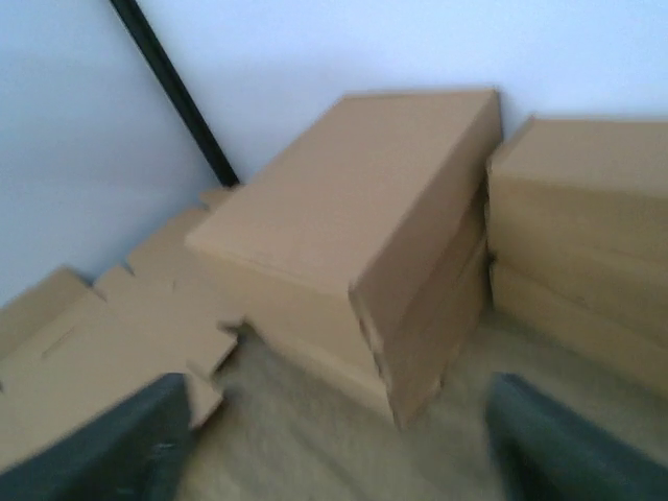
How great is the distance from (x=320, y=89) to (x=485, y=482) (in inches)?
18.36

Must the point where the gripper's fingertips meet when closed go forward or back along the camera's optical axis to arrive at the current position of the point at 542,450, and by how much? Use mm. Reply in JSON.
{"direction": "back", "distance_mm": 24}

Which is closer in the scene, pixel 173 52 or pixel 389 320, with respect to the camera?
pixel 389 320

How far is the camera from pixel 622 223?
0.925ft

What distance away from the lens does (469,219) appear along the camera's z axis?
0.369m

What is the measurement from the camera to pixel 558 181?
11.80 inches

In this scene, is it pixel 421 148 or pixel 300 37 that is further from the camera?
pixel 300 37

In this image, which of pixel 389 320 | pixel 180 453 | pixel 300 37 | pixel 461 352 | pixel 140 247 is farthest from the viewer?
pixel 140 247

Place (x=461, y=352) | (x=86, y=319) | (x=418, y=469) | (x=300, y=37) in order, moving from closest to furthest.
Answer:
(x=418, y=469) < (x=461, y=352) < (x=300, y=37) < (x=86, y=319)

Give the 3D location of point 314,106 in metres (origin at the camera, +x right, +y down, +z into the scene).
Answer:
(-0.024, -0.198, 0.561)

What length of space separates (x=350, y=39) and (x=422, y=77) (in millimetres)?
93

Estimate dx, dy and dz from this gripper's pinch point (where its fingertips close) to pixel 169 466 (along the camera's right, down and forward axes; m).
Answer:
(-0.036, 0.011, -0.010)

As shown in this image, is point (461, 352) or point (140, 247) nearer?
point (461, 352)

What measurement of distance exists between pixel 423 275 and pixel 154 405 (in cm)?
26.8

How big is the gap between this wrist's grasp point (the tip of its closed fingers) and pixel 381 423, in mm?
309

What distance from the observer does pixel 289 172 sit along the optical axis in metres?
0.386

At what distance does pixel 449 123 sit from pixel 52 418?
58.8cm

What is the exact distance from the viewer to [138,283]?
0.671 m

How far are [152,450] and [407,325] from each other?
0.262 m

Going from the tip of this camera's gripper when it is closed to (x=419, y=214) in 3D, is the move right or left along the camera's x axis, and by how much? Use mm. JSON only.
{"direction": "right", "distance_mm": 62}

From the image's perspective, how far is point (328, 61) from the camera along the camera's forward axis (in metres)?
0.488

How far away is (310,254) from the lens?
11.22 inches

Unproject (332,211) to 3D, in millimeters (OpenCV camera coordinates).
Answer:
(0, -30, 315)

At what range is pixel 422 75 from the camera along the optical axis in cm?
42.4

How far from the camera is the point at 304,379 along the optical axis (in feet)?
1.433

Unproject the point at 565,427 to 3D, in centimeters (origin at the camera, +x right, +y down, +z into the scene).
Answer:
(3.8, 2.9, 6.6)
